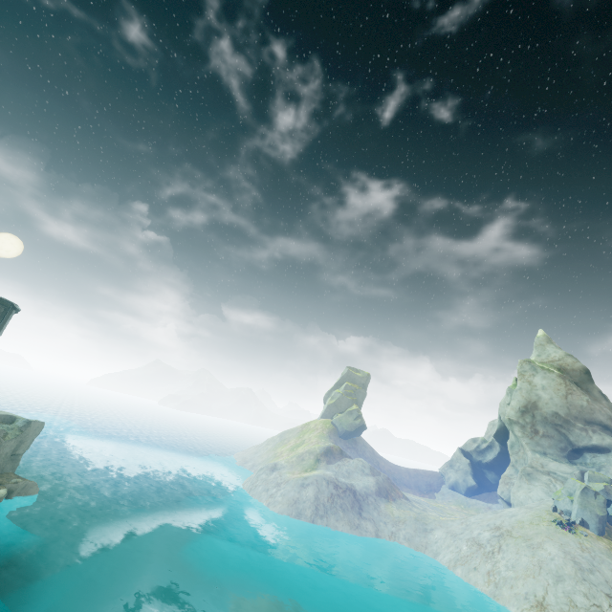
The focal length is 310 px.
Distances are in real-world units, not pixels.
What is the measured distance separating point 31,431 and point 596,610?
4970 centimetres

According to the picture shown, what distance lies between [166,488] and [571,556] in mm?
58652

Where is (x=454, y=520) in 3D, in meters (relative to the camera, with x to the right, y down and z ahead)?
(17.89, 25.83, 36.81)

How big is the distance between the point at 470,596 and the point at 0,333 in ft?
155

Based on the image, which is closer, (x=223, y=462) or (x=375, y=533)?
(x=375, y=533)

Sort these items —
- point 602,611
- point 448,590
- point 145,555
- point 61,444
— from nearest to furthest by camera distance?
point 602,611 < point 448,590 < point 145,555 < point 61,444

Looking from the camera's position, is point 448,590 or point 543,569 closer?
point 543,569

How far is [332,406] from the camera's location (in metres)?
70.6

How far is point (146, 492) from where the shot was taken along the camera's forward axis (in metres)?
56.6

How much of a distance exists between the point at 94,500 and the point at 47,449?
28.0 m

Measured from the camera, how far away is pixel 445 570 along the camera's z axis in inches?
1210

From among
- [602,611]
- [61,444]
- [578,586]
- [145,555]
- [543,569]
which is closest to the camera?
[602,611]

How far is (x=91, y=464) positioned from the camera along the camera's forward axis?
2450 inches

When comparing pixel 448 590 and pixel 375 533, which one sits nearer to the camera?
pixel 448 590

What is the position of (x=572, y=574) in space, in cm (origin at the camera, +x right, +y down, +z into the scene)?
(2217, 2232, 2547)

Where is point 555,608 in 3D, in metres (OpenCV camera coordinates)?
(19.23, 23.37, 23.62)

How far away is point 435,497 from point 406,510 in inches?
809

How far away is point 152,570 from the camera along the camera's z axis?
1207 inches

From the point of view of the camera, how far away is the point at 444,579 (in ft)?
98.4

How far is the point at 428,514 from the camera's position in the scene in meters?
39.4

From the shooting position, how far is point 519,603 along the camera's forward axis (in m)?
24.8

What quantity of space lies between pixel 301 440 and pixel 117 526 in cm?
3425

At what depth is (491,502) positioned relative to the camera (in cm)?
5278
